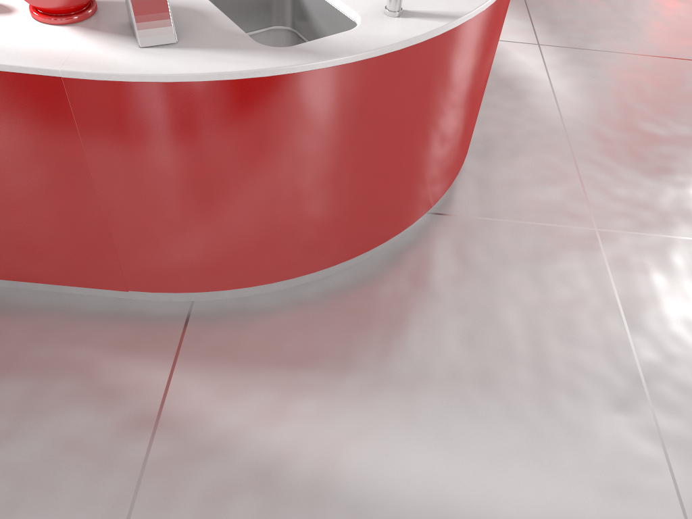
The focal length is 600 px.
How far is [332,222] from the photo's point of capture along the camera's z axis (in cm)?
189

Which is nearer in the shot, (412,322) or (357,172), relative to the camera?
(357,172)

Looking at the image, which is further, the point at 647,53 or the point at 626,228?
the point at 647,53

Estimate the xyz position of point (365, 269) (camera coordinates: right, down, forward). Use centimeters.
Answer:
(7, 4, 218)

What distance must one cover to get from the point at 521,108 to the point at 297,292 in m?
1.61

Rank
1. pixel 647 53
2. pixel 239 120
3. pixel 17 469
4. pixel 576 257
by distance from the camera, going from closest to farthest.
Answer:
pixel 239 120
pixel 17 469
pixel 576 257
pixel 647 53

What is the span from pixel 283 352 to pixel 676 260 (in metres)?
1.57

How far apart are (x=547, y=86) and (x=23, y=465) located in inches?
112

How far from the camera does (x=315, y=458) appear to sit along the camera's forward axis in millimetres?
1691

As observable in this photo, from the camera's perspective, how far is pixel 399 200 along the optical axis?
2027mm

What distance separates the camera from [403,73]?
1.62m

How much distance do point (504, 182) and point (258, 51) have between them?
1.44 meters

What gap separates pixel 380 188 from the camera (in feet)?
6.24

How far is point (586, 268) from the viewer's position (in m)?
2.27

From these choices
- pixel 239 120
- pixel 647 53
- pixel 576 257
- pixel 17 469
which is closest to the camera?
pixel 239 120

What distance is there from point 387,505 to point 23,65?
1.41m

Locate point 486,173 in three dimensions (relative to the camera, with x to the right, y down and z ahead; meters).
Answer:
(0.61, -0.37, 2.61)

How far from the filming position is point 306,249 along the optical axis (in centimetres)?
192

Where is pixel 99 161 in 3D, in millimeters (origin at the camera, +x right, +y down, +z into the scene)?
(-630, -251, 1527)

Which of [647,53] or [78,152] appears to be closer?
[78,152]

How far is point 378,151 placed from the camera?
177 cm

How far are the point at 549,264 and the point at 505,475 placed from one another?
0.88 metres

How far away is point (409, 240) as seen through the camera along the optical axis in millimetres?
2295
